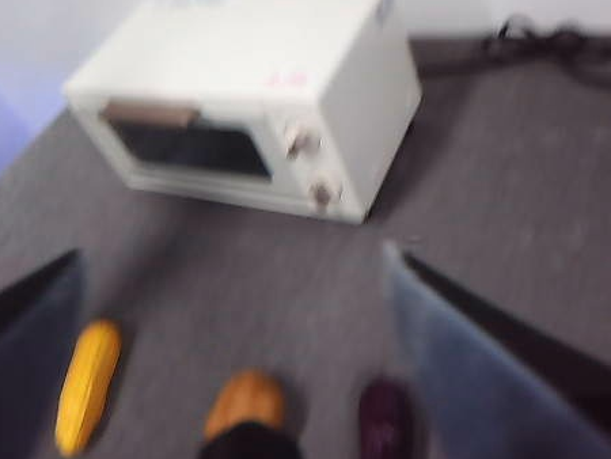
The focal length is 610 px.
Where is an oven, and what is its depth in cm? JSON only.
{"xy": [253, 93], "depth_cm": 58.0}
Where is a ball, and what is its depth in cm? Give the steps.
Pixel: (245, 404)
Opposite edges: (210, 408), (284, 395)
Apparent span = √((284 − 210)² + (408 − 395)²) = 75 px
Physical span ≈ 6.5 cm
Distance = focal length × physical span / apparent span = 610 × 6.5 / 75 = 52.9 cm
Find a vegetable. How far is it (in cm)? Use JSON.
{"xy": [88, 382], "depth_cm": 62.1}
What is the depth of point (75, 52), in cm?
131.8
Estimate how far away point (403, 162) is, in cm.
72.2
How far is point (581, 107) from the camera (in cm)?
68.5
